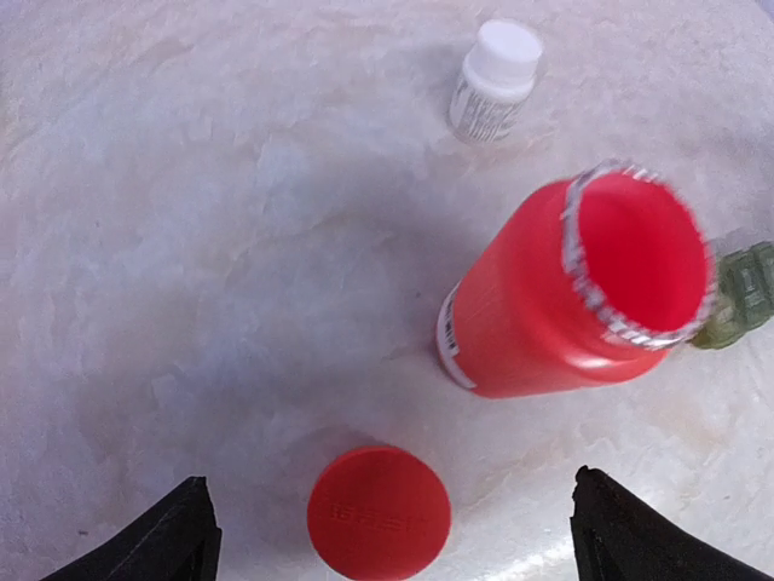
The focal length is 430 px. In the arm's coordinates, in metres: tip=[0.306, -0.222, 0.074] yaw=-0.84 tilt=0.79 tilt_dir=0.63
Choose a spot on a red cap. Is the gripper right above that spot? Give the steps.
Red cap: at (380, 508)
Spot straight below the gripper: (379, 482)
Error right in the image ≈ -0.001 m
Error up in the image ≈ -0.010 m
Image right, in the arm's axes = (cos(yaw), sin(yaw)) = (cos(-0.84), sin(-0.84)) = (0.667, -0.745)
Image up, in the arm's axes = (-sin(yaw), cos(yaw)) = (0.745, 0.667)
Move = error right · image right + error up · image up = -0.001 · (0.667, -0.745) + (-0.010) · (0.745, 0.667) = (-0.008, -0.006) m
New position = tip + move = (0.306, -0.222) + (-0.008, -0.006) = (0.298, -0.228) m
Length of the move = √((-0.008)² + (-0.006)²) = 0.010 m
Lined up (within 0.02 m)? 0.010 < 0.02, so yes
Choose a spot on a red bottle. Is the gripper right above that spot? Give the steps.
Red bottle: at (611, 248)
Spot straight below the gripper: (379, 482)
Error right in the image ≈ 0.050 m
Error up in the image ≈ 0.056 m
Image right, in the arm's axes = (cos(yaw), sin(yaw)) = (cos(-0.84), sin(-0.84)) = (0.667, -0.745)
Image up, in the arm's axes = (-sin(yaw), cos(yaw)) = (0.745, 0.667)
Move = error right · image right + error up · image up = 0.050 · (0.667, -0.745) + 0.056 · (0.745, 0.667) = (0.075, 0.000) m
New position = tip + move = (0.306, -0.222) + (0.075, 0.000) = (0.381, -0.222) m
Length of the move = √(0.075² + 0.000²) = 0.075 m
Lined up (within 0.02 m)? 0.075 ≥ 0.02, so no
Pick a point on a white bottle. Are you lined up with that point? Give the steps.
White bottle: at (496, 81)
Spot straight below the gripper: (379, 482)
Error right in the image ≈ 0.048 m
Error up in the image ≈ 0.153 m
Image right, in the arm's axes = (cos(yaw), sin(yaw)) = (cos(-0.84), sin(-0.84)) = (0.667, -0.745)
Image up, in the arm's axes = (-sin(yaw), cos(yaw)) = (0.745, 0.667)
Move = error right · image right + error up · image up = 0.048 · (0.667, -0.745) + 0.153 · (0.745, 0.667) = (0.146, 0.066) m
New position = tip + move = (0.306, -0.222) + (0.146, 0.066) = (0.452, -0.156) m
Length of the move = √(0.146² + 0.066²) = 0.160 m
Lined up (within 0.02 m)? 0.160 ≥ 0.02, so no
